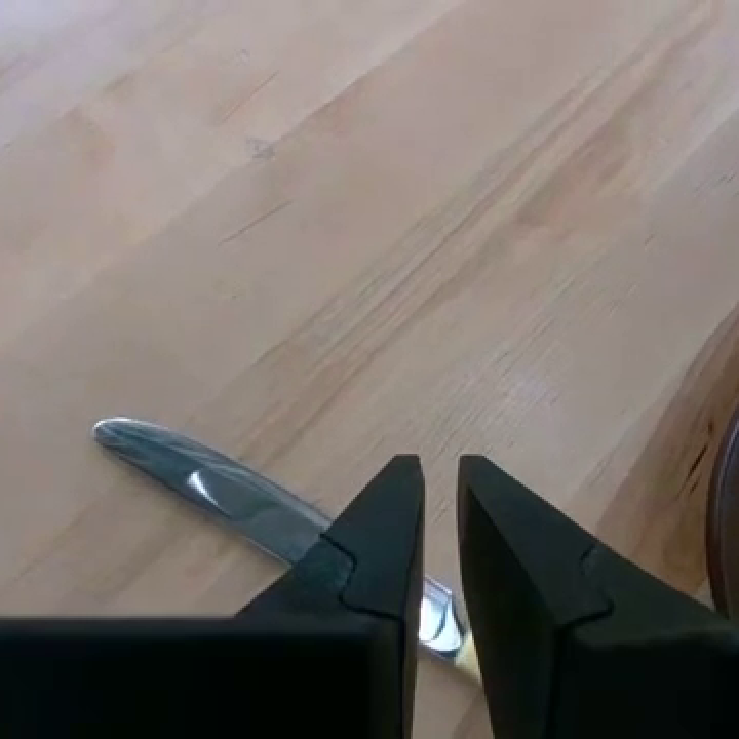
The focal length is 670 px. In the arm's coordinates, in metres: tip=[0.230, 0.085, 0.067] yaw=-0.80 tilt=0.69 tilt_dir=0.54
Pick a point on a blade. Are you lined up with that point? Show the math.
Blade: pixel (187, 473)
Spot straight below the gripper: (377, 532)
Error right in the image ≈ -0.049 m
Error up in the image ≈ 0.014 m
Image right, in the arm's axes = (cos(yaw), sin(yaw)) = (cos(-0.80), sin(-0.80)) = (0.697, -0.717)
Image up, in the arm's axes = (-sin(yaw), cos(yaw)) = (0.717, 0.697)
Move = error right × image right + error up × image up = -0.049 × (0.697, -0.717) + 0.014 × (0.717, 0.697) = (-0.024, 0.045) m
New position = tip + move = (0.230, 0.085) + (-0.024, 0.045) = (0.206, 0.130) m
Distance to move = √((-0.024)² + 0.045²) = 0.051 m
Lined up (within 0.02 m)? 0.051 ≥ 0.02, so no
